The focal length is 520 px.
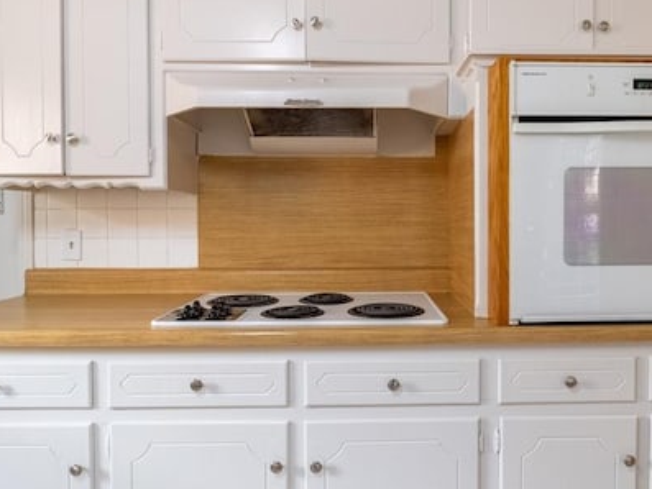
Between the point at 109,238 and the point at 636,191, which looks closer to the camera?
the point at 636,191

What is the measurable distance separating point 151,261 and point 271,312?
69 centimetres

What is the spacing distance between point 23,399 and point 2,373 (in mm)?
82

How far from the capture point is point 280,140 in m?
1.83

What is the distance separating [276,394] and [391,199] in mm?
900

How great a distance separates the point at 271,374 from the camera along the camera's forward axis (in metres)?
1.30

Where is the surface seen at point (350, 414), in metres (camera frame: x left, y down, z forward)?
(-0.07, 0.43, 1.30)

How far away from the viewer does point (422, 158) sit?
190 cm

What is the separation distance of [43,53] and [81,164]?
1.16 ft

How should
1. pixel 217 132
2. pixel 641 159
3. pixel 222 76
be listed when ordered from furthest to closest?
pixel 217 132, pixel 222 76, pixel 641 159

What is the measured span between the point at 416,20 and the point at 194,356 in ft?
3.95

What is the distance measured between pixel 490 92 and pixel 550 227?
39 centimetres

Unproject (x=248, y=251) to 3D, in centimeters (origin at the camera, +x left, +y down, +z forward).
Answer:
(28, 3, 196)

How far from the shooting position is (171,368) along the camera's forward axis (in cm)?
132

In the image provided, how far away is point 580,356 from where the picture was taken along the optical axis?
4.11ft

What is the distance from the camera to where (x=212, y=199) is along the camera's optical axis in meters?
1.96

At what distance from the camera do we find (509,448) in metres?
1.27

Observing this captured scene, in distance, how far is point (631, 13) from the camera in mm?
1564

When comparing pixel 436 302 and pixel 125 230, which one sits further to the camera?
pixel 125 230

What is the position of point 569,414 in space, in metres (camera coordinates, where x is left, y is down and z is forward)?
(-0.62, 0.43, 1.26)

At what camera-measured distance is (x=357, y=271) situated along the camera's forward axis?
6.33 feet

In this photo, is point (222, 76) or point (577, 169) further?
point (222, 76)

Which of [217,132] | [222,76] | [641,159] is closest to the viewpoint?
[641,159]
